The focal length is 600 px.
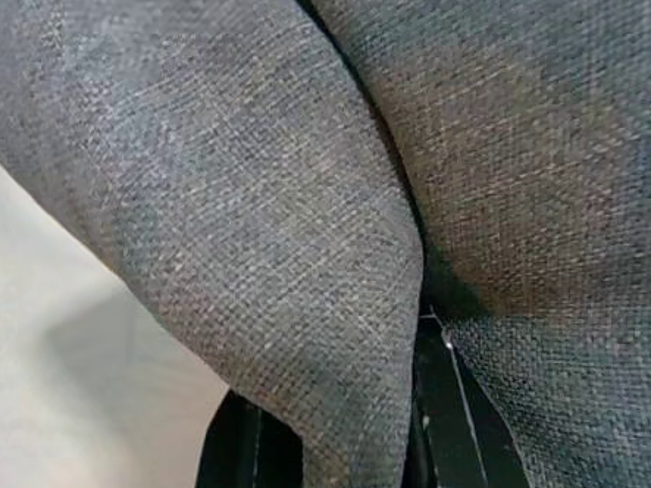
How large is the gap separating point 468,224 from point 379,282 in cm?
1.9

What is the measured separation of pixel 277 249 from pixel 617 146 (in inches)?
1.48

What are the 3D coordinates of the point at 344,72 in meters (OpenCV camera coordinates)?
(0.002, -0.021, 0.072)

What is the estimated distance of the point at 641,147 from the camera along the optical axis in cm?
6.3

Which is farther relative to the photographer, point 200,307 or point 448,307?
point 448,307

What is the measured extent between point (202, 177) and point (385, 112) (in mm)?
25

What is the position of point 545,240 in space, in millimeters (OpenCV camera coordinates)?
(27, 0, 73)

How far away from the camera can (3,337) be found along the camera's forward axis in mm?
358

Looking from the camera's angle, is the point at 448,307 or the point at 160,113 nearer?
the point at 160,113

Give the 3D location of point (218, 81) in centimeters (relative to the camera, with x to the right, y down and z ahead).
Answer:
(-1.2, -1.9, 6.9)

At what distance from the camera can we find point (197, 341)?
0.208 ft

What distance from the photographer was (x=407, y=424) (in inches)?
2.59

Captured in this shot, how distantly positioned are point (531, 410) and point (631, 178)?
0.112 feet

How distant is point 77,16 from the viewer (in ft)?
0.24

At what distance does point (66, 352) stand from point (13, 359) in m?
0.04

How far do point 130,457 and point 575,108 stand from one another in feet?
0.94

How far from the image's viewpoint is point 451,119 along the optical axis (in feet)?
0.24

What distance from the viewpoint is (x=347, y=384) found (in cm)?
6.2

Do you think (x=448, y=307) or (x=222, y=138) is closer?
(x=222, y=138)

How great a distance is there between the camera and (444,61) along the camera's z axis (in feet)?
0.23

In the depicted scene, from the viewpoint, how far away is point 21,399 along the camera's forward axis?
327mm
